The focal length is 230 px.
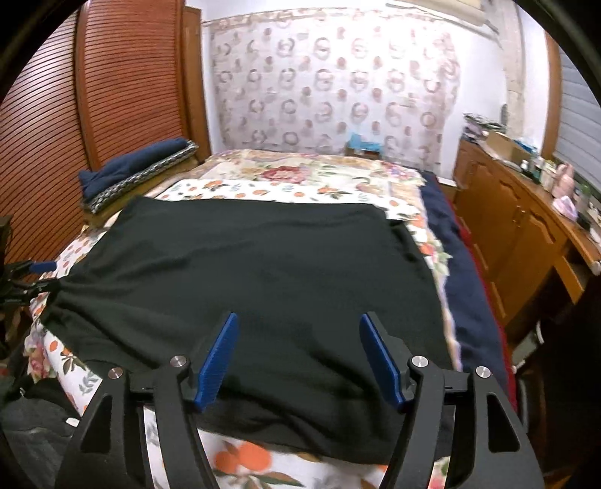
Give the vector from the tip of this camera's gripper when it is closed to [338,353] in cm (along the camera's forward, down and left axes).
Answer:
(2.8, 3.4, -2.5)

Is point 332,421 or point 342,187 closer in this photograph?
point 332,421

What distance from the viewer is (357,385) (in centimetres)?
14.1

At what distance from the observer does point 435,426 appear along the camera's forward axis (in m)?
0.043

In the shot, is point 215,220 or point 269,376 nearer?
point 269,376

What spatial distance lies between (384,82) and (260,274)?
1.933 meters

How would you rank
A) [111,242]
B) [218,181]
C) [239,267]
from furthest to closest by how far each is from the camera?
1. [218,181]
2. [111,242]
3. [239,267]

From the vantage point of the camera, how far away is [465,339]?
1.375 ft

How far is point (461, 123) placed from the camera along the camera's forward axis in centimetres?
137.7

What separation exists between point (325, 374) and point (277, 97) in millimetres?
2106

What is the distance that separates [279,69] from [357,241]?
1.985 meters

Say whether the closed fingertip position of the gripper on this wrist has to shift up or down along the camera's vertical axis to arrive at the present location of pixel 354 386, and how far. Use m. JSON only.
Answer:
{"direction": "down", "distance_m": 0.054}

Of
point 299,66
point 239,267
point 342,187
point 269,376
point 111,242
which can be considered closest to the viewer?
point 269,376

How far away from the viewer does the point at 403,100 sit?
142.5 cm

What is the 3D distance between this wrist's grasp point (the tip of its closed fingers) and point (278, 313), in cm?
6.7

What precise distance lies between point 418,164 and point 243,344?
2.037m

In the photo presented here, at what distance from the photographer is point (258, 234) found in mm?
281

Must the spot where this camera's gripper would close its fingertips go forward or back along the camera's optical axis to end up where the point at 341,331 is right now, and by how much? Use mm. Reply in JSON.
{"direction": "forward", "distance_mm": 44}

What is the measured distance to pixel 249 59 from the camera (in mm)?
1442

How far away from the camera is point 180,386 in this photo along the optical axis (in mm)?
62

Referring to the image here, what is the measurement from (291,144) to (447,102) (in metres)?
1.435

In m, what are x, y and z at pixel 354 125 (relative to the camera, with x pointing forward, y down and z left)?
(1.704, -1.083, -0.438)

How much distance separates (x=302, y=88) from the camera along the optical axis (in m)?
1.583

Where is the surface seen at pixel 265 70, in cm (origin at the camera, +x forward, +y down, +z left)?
(150.7, -157.8, 31.4)

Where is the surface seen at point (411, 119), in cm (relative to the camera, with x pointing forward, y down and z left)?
(149.9, -109.8, -88.3)

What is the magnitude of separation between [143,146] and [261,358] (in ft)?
4.004

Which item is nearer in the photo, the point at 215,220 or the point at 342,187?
the point at 215,220
